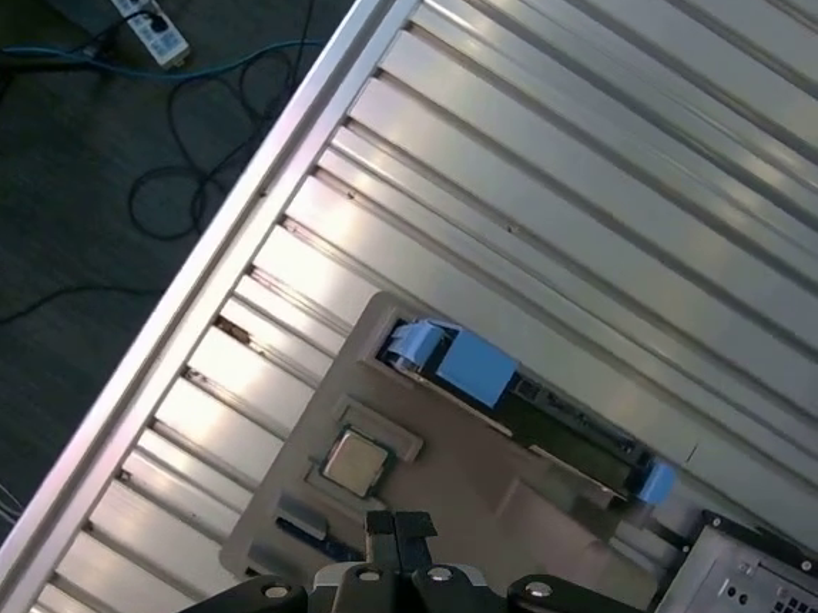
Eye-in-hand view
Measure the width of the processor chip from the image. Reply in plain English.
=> In reality, the processor chip is 3.5 cm wide.
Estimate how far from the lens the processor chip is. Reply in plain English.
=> From the lens, the processor chip is about 35.4 cm away.
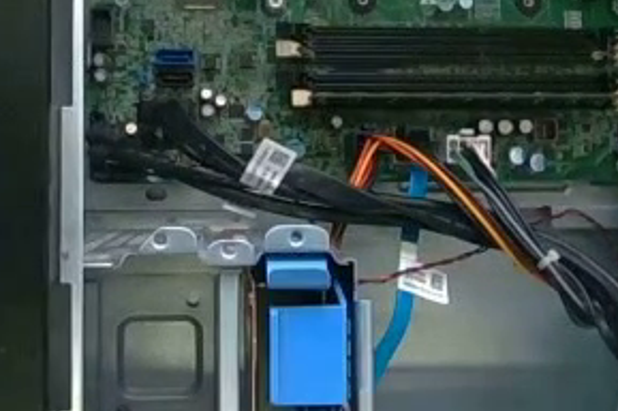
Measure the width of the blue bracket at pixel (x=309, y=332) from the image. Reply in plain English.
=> In reality, the blue bracket at pixel (x=309, y=332) is 2.1 cm wide.
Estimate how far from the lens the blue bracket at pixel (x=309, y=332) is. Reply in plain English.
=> From the lens, the blue bracket at pixel (x=309, y=332) is about 22.6 cm away.
